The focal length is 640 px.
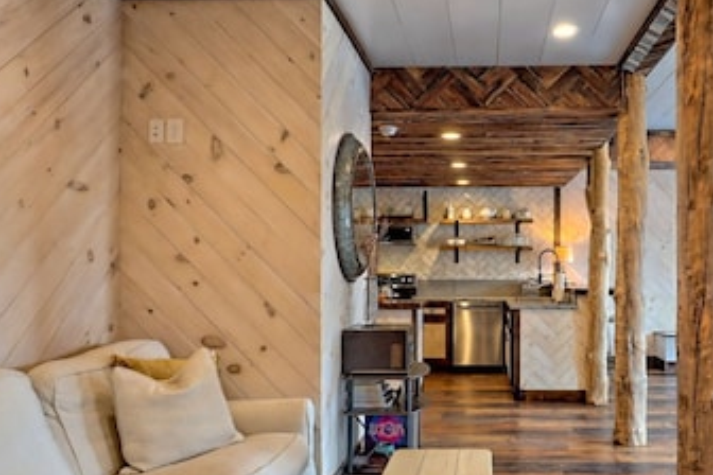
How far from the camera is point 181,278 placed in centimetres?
360

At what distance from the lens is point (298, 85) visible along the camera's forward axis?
11.6 feet

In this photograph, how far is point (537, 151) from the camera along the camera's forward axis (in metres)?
6.55

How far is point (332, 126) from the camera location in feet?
12.2

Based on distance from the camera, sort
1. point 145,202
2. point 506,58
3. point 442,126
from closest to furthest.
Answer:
point 145,202
point 506,58
point 442,126

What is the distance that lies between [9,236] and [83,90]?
0.87 m

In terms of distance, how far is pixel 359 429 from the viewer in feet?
13.9

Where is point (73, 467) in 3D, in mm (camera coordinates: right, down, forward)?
(-993, 837, 2497)

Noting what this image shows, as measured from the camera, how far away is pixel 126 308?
3.65 m

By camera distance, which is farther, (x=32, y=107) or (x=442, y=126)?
(x=442, y=126)

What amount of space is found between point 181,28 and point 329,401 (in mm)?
2155

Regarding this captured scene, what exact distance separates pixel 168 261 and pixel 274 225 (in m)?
0.59

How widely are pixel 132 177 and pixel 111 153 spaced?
0.49 feet

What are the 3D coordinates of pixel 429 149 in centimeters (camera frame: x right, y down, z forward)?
(78, -89, 655)

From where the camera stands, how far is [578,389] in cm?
593

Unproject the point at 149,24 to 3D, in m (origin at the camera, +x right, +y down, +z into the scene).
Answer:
(-1.05, -1.12, 3.72)

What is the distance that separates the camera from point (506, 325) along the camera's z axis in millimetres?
7835

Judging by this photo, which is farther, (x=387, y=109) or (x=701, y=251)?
(x=387, y=109)

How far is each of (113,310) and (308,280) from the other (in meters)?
1.02

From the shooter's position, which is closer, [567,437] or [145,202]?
[145,202]

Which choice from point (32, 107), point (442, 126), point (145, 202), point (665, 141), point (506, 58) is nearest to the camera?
point (32, 107)

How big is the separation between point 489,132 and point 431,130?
52 cm

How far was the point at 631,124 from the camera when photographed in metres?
4.52
